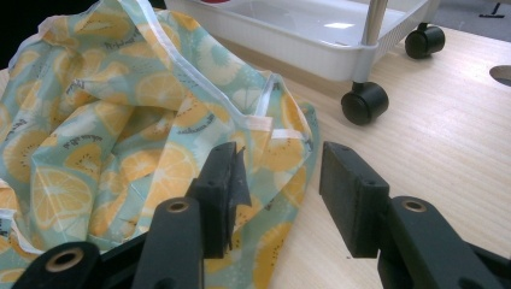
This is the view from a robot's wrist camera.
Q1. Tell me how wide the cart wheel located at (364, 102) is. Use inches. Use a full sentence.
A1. Side to side, the width of the cart wheel located at (364, 102) is about 1.5 inches.

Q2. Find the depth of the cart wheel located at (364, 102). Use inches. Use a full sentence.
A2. The camera's distance to the cart wheel located at (364, 102) comes out to 9.2 inches.

